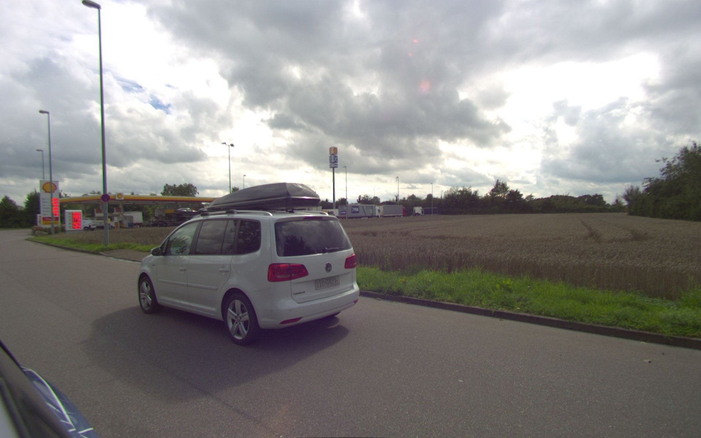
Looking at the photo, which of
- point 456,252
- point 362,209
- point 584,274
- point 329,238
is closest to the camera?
point 329,238

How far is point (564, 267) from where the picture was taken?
6.75 meters

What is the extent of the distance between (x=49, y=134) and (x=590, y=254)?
149 ft

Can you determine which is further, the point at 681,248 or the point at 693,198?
the point at 693,198

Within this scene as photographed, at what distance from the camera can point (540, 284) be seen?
661cm

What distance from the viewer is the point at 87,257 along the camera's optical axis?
17.5 meters

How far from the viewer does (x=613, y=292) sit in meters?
5.67

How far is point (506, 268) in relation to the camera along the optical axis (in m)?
7.42

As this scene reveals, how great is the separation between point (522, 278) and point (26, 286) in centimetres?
1163

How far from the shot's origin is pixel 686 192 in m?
35.7

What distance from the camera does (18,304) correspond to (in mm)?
7066

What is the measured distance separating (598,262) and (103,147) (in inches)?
834

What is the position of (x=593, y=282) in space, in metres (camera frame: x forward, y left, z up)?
(6.49, -4.42, -1.12)

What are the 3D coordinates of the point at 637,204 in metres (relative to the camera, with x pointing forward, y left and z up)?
(58.86, -47.19, 2.12)

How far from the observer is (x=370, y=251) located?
166 inches

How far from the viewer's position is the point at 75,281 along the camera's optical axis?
32.9ft

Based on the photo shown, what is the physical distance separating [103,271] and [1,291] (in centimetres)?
358

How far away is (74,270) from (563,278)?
14.6 metres

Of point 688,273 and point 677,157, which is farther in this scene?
point 677,157

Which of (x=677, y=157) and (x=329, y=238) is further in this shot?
(x=677, y=157)

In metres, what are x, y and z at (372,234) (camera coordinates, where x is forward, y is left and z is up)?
(4.81, -0.37, -0.22)

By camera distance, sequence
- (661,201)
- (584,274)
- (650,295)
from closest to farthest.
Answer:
(650,295), (584,274), (661,201)

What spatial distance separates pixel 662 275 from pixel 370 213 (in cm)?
523
